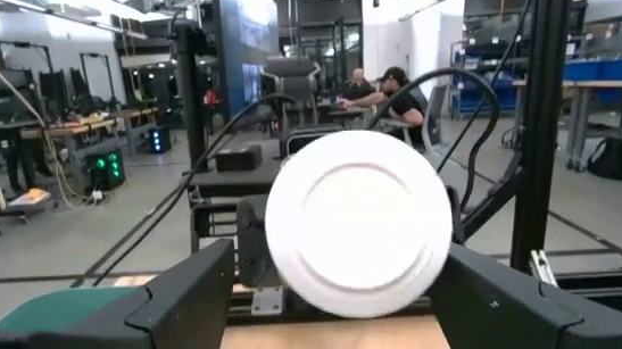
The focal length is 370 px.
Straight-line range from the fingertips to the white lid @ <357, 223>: 0.03 meters.
